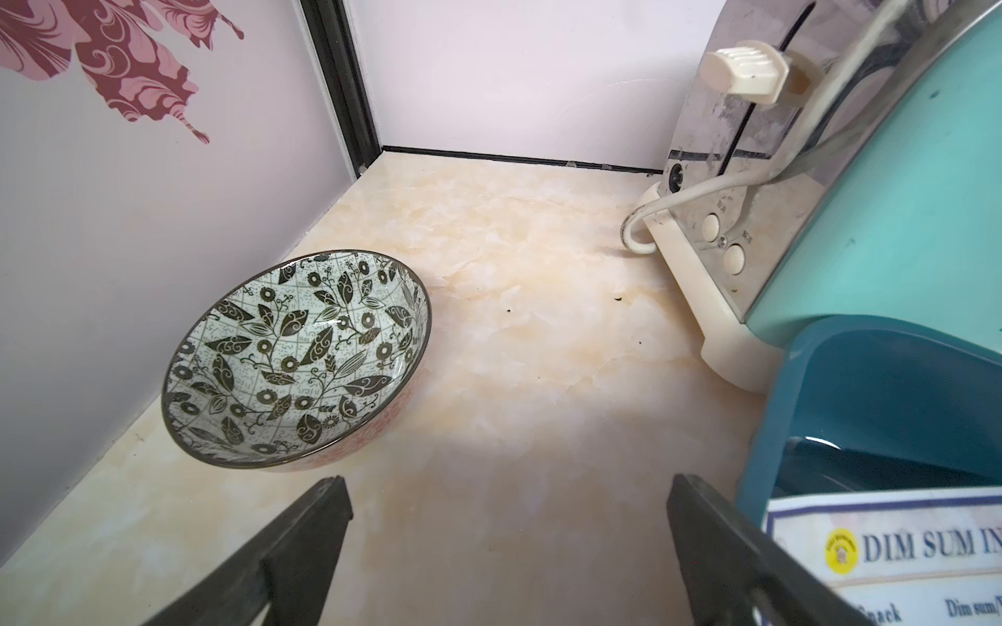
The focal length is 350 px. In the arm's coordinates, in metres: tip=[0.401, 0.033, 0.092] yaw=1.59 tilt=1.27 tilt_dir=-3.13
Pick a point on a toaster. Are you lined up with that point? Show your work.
Toaster: at (819, 207)
Spot straight below the gripper: (506, 568)
Offset right in the picture ≈ 0.129 m
Offset up in the picture ≈ 0.093 m
Picture right, in the arm's axes = (cos(yaw), sin(yaw)) = (cos(1.59), sin(1.59)) = (-0.019, 1.000)
Picture up, in the arm's axes = (-sin(yaw), cos(yaw)) = (-1.000, -0.019)
Move = offset right * picture right + offset up * picture up = 0.129 * (-0.019, 1.000) + 0.093 * (-1.000, -0.019) = (-0.095, 0.127) m
Goal = tip + move = (0.401, 0.033) + (-0.095, 0.127) = (0.306, 0.160) m
Length of the move = sqrt((-0.095)^2 + 0.127^2) = 0.159 m
Lined up (within 0.02 m)? 0.159 >= 0.02, so no
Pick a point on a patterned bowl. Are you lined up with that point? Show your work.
Patterned bowl: at (294, 366)
Spot straight below the gripper: (506, 568)
Offset right in the picture ≈ -0.122 m
Offset up in the picture ≈ 0.088 m
Picture right, in the arm's axes = (cos(yaw), sin(yaw)) = (cos(1.59), sin(1.59)) = (-0.019, 1.000)
Picture up, in the arm's axes = (-sin(yaw), cos(yaw)) = (-1.000, -0.019)
Move = offset right * picture right + offset up * picture up = -0.122 * (-0.019, 1.000) + 0.088 * (-1.000, -0.019) = (-0.086, -0.124) m
Goal = tip + move = (0.401, 0.033) + (-0.086, -0.124) = (0.315, -0.091) m
Length of the move = sqrt((-0.086)^2 + (-0.124)^2) = 0.151 m
Lined up (within 0.02 m)? 0.151 >= 0.02, so no
